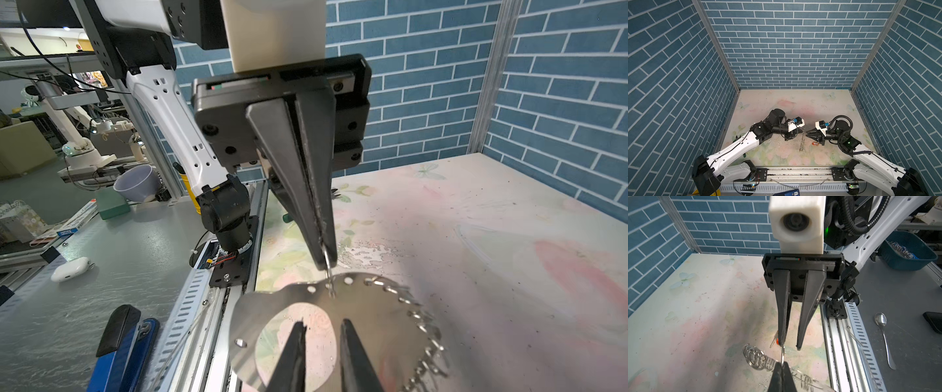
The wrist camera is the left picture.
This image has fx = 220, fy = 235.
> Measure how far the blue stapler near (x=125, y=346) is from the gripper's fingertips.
Around 13.9 inches.
